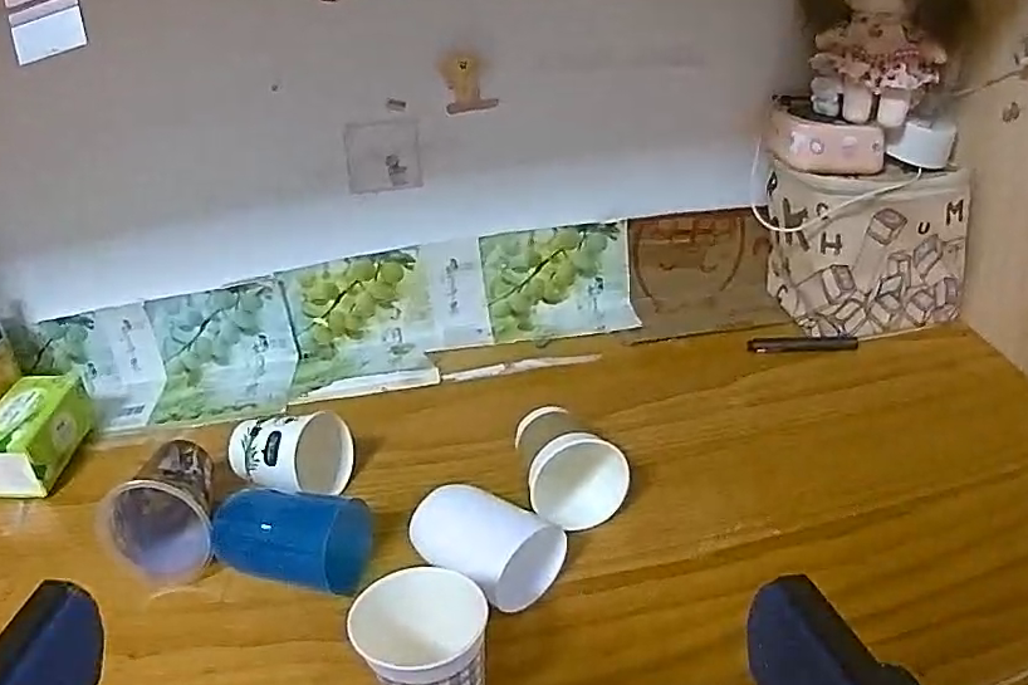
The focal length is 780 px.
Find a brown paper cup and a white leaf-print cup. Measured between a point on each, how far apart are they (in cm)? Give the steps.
Brown paper cup: at (574, 466), depth ≈ 52.7 cm
White leaf-print cup: at (292, 454), depth ≈ 57.1 cm
Gap in the image plane ≈ 20.2 cm
Depth gap = 57.1 - 52.7 = 4.4 cm
Total distance = √(gap in the image plane² + depth gap²) = √(20.2² + 4.4²) = 20.7 cm
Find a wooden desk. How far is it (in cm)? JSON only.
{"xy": [857, 479], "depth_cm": 51.9}
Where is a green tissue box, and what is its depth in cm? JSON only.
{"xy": [30, 435], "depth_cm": 65.1}
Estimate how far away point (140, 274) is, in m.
0.780
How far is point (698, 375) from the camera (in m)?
0.681
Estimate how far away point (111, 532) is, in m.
0.535
